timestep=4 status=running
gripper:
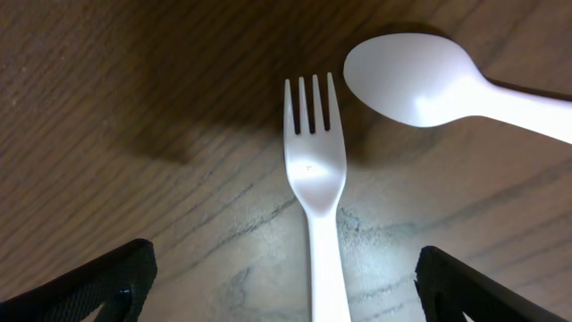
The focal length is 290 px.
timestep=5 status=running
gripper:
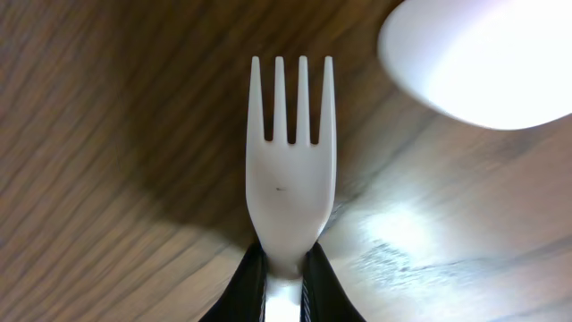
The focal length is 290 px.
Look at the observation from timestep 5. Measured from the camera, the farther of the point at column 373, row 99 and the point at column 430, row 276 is the point at column 430, row 276.
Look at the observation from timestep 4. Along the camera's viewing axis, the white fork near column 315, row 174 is 4.9 inches out.
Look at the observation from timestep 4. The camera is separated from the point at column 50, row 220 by 5.5 inches.
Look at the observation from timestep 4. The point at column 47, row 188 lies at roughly 5.3 inches from the camera.
